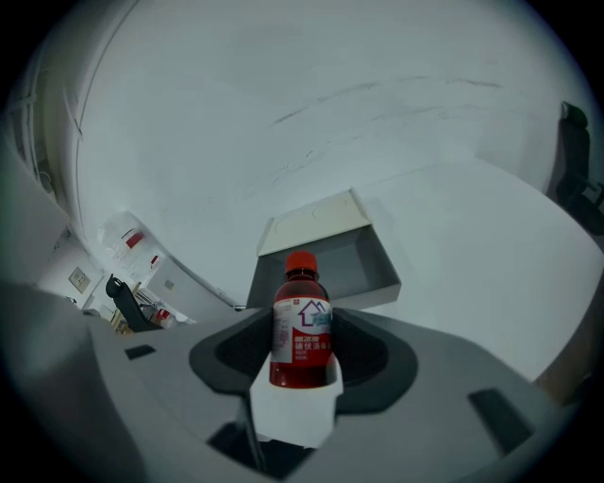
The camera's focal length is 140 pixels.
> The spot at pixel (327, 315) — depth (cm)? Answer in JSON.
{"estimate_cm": 10.2}
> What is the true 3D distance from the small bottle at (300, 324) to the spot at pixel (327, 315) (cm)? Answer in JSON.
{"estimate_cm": 2.2}
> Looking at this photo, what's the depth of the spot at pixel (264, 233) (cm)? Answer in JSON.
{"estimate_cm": 33.0}
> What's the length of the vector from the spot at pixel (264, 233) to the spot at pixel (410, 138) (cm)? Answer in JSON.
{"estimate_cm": 51.3}
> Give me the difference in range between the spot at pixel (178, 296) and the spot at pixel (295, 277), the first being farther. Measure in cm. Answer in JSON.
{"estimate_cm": 59.9}
